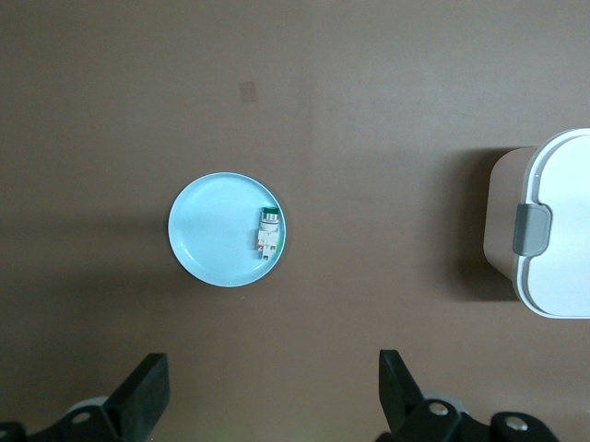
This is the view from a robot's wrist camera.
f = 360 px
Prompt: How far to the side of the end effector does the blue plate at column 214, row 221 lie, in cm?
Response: 12.5 to the left

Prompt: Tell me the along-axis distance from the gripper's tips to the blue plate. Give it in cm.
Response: 41.6

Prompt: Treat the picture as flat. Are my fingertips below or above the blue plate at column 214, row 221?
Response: below

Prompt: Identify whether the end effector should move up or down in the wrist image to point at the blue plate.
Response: up

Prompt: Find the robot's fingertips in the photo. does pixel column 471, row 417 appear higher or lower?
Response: lower

